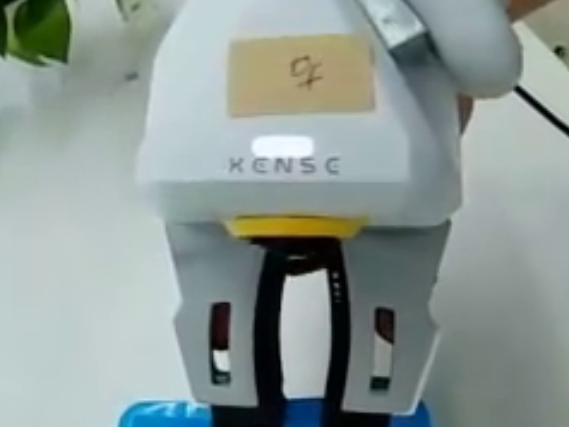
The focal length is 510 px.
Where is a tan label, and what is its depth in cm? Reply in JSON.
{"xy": [277, 75], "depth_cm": 8.4}
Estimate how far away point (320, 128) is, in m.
0.08
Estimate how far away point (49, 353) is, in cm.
27.7
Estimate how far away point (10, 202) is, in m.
0.39
